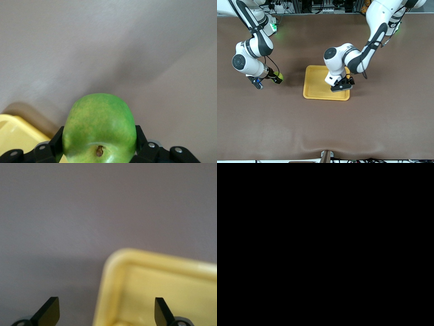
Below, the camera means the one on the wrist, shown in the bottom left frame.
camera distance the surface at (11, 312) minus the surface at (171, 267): 8.2 centimetres
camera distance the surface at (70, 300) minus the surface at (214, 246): 6.4 centimetres
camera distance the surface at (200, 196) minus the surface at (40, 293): -7.2 centimetres
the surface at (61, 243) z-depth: 30.4 centimetres
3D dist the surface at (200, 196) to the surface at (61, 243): 24.4 centimetres
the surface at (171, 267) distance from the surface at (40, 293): 23.7 centimetres
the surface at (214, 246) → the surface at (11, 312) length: 37.5 centimetres
